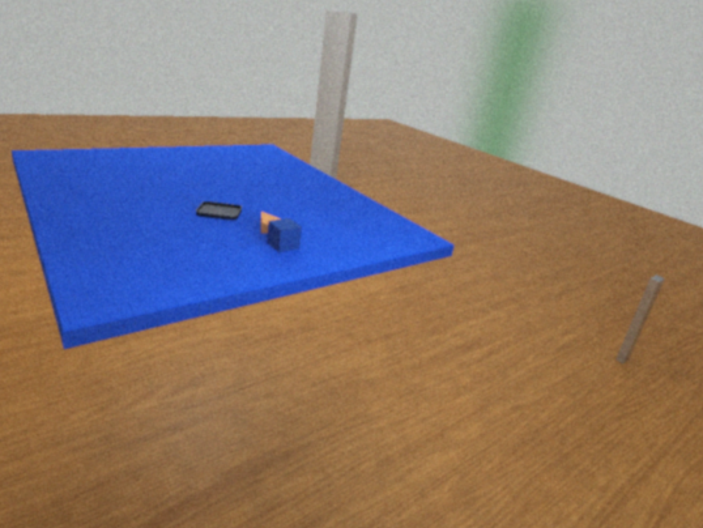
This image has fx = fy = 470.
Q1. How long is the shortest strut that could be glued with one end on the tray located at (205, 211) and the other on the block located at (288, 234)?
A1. Approx. 12.3cm

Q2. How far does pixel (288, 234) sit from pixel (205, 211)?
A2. Approx. 24.3cm

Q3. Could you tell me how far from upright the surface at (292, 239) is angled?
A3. Approx. 0 deg

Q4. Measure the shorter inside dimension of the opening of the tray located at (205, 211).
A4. Approx. 6.6cm

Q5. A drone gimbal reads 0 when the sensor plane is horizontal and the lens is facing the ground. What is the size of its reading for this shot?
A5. Approx. 63 deg

